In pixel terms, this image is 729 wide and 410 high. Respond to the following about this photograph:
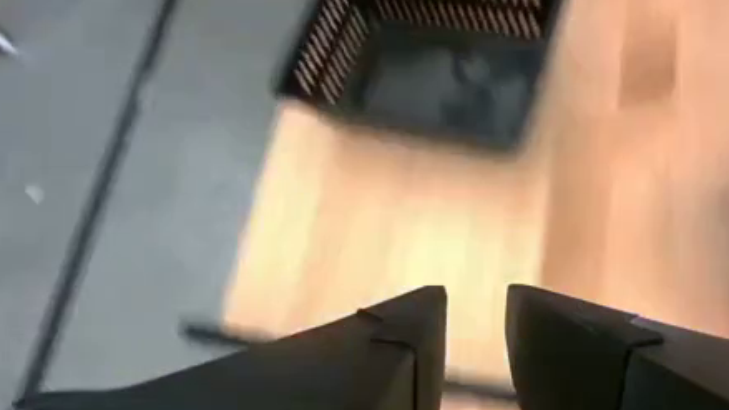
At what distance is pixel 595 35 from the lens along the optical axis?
0.514 m

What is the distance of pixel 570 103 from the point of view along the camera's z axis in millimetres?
497

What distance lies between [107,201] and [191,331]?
1.481 meters

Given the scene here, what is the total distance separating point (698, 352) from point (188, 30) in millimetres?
1976

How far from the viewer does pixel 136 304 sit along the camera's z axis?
149.4cm

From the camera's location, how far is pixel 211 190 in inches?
61.42

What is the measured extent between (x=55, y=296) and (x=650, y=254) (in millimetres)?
1625

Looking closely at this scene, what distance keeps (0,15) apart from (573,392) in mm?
2667

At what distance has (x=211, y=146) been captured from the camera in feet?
5.323

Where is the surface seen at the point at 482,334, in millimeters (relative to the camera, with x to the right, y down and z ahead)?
(68, 74, 299)

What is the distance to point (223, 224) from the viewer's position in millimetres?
1501

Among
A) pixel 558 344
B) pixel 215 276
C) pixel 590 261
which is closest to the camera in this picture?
pixel 558 344

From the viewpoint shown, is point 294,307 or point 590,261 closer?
point 294,307

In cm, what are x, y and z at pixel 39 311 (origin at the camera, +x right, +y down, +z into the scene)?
(-90.0, 29.8, 159.8)

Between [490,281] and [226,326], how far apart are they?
170 mm

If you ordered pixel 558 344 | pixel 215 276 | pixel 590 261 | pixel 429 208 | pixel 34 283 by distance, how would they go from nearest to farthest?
pixel 558 344, pixel 429 208, pixel 590 261, pixel 215 276, pixel 34 283

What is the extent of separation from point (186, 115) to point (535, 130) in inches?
60.02

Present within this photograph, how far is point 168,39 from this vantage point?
186.1cm

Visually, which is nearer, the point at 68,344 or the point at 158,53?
the point at 68,344

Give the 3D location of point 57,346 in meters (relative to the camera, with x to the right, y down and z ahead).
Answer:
(-0.818, 0.381, 1.532)

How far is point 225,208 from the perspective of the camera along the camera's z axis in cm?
152.1

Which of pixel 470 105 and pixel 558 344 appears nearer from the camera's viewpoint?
pixel 558 344

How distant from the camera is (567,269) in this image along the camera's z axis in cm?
44.0
